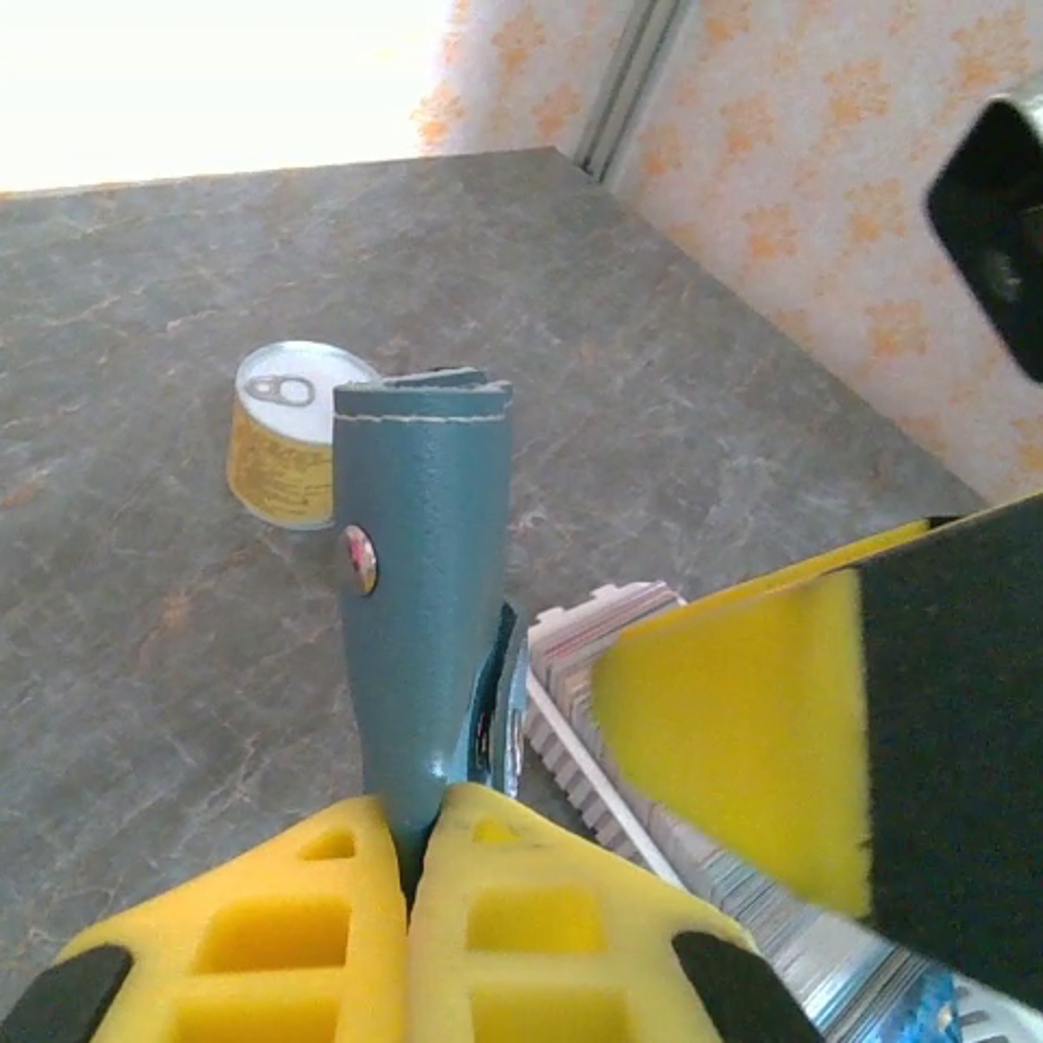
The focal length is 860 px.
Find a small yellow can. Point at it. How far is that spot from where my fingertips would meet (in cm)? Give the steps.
Where the fingertips would meet: pixel (426, 839), depth ≈ 9.4 cm
Small yellow can: pixel (287, 379), depth ≈ 41.9 cm
Forward = object depth − fingertip depth = 41.9 − 9.4 = 32.5 cm
Right of the fingertips ≈ -6.4 cm
Down from the fingertips ≈ -10.5 cm
Straight-line distance = √(forward² + right² + down²) = √(32.5² + (-6.4)² + (-10.5)²) = 34.7 cm
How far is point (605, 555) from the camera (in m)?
0.484
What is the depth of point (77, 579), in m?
0.388
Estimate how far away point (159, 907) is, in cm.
6.8
